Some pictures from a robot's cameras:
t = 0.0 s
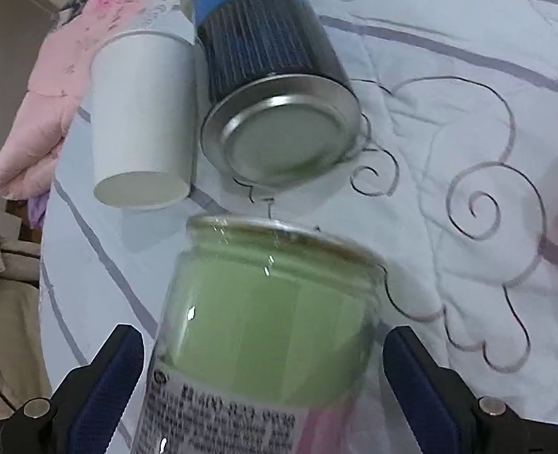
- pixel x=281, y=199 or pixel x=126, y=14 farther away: pixel x=126, y=14
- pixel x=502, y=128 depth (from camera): 127 millimeters
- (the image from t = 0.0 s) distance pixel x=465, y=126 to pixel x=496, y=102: 19 millimeters
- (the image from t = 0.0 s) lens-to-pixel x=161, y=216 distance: 207 millimeters
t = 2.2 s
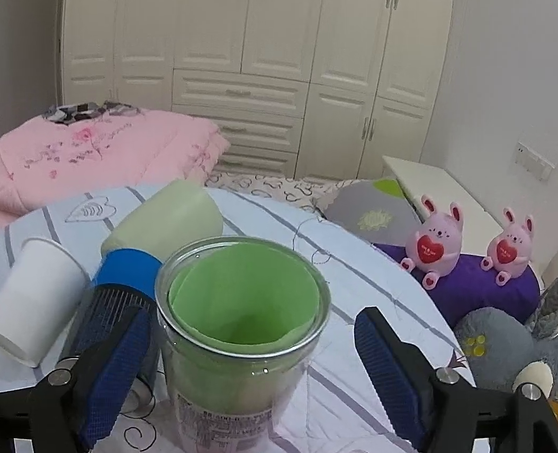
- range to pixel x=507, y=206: 1096 millimeters
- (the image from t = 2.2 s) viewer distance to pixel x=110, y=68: 1613 millimeters
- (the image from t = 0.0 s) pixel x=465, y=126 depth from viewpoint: 136 millimeters
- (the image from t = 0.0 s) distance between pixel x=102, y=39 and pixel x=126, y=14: 86 millimeters
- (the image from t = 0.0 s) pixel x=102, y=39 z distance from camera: 787 millimeters
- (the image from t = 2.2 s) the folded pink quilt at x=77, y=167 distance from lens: 799 millimeters
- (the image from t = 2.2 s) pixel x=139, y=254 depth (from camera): 232 millimeters
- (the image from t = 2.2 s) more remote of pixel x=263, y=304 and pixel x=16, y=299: pixel x=16, y=299
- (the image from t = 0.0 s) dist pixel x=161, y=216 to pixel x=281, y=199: 77 millimeters
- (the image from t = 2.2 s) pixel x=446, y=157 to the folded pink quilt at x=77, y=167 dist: 1737 millimeters
